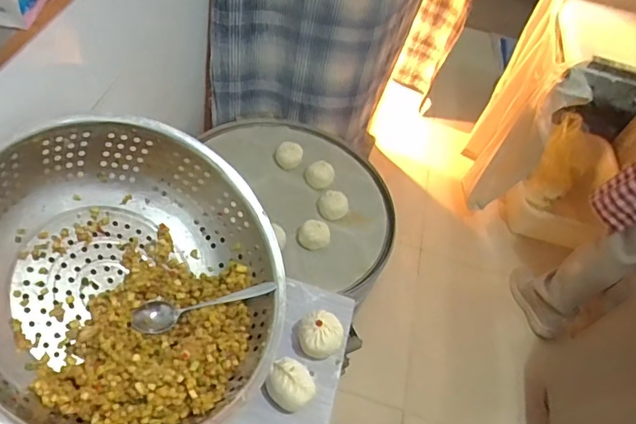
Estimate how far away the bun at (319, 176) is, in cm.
126.6
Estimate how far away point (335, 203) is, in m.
1.18
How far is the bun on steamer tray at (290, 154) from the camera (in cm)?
129.3
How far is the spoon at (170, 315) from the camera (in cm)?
67.4
